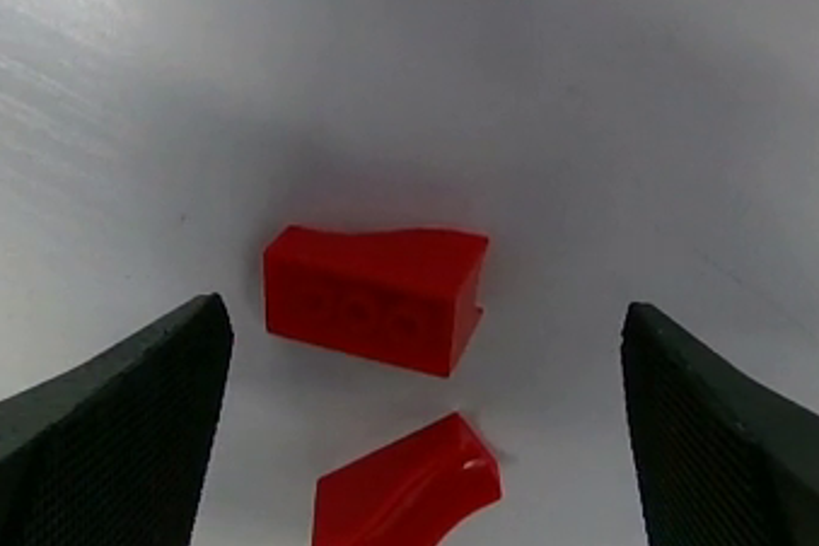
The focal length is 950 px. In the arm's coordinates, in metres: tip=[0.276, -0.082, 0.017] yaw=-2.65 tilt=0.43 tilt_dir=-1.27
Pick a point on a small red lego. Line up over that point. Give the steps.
Small red lego: pixel (390, 506)
Where the gripper would land: (420, 316)
Gap right in the image: about -0.006 m
Gap up in the image: about -0.040 m
Image right, in the arm's axes = (cos(yaw), sin(yaw)) = (cos(-2.65), sin(-2.65)) = (-0.882, -0.472)
Image up, in the arm's axes = (-sin(yaw), cos(yaw)) = (0.472, -0.882)
Move = gap right * image right + gap up * image up = -0.006 * (-0.882, -0.472) + (-0.040) * (0.472, -0.882) = (-0.014, 0.038) m
Goal = tip + move = (0.276, -0.082) + (-0.014, 0.038) = (0.262, -0.044) m
Length of the move = sqrt((-0.014)^2 + 0.038^2) = 0.040 m
Lined up already (within 0.02 m)? 0.040 >= 0.02, so no
